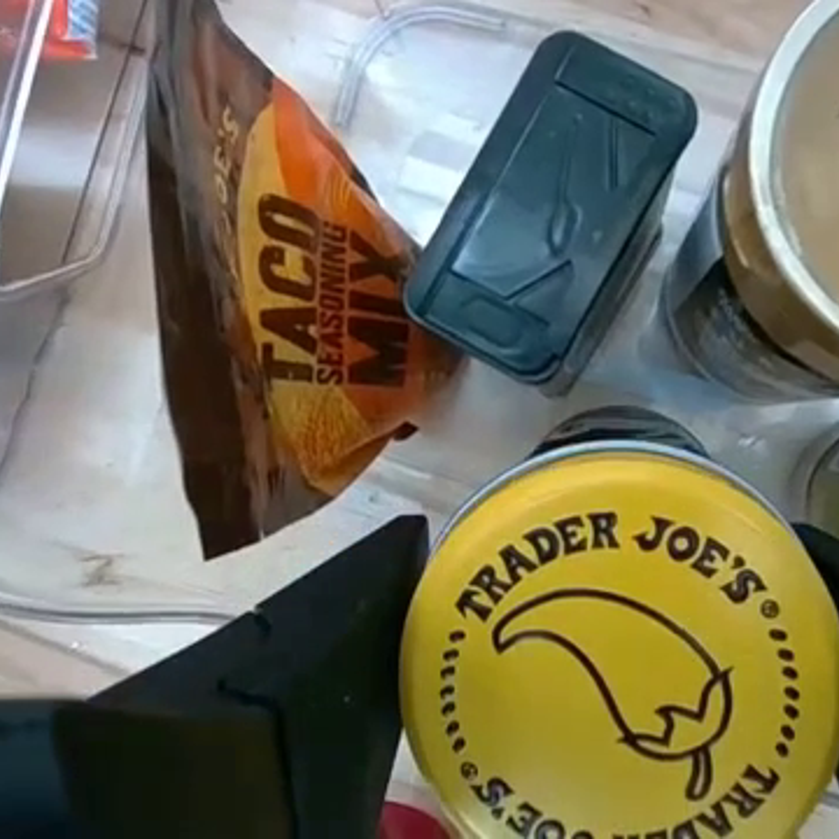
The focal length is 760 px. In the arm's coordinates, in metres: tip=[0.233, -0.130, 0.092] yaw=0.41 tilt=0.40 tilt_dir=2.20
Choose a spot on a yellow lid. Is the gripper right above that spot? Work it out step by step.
Yellow lid: pixel (623, 667)
Where the gripper would land: (608, 552)
Offset right in the image: about 0.001 m
Offset up in the image: about -0.007 m
Image right, in the arm's axes = (cos(yaw), sin(yaw)) = (cos(0.41), sin(0.41)) = (0.917, 0.399)
Image up, in the arm's axes = (-sin(yaw), cos(yaw)) = (-0.399, 0.917)
Move = offset right * image right + offset up * image up = 0.001 * (0.917, 0.399) + (-0.007) * (-0.399, 0.917) = (0.004, -0.006) m
Target = tip + move = (0.233, -0.130) + (0.004, -0.006) = (0.237, -0.136) m
Length of the move = sqrt(0.004^2 + (-0.006)^2) = 0.007 m
Lined up (within 0.02 m)? 0.007 < 0.02, so yes
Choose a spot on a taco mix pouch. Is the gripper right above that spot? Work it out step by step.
Taco mix pouch: pixel (304, 362)
Where the gripper would land: (608, 552)
Offset right in the image: about -0.057 m
Offset up in the image: about 0.031 m
Image right, in the arm's axes = (cos(yaw), sin(yaw)) = (cos(0.41), sin(0.41)) = (0.917, 0.399)
Image up, in the arm's axes = (-sin(yaw), cos(yaw)) = (-0.399, 0.917)
Move = offset right * image right + offset up * image up = -0.057 * (0.917, 0.399) + 0.031 * (-0.399, 0.917) = (-0.065, 0.006) m
Target = tip + move = (0.233, -0.130) + (-0.065, 0.006) = (0.168, -0.124) m
Length of the move = sqrt((-0.065)^2 + 0.006^2) = 0.065 m
Lined up (within 0.02 m)? 0.065 >= 0.02, so no
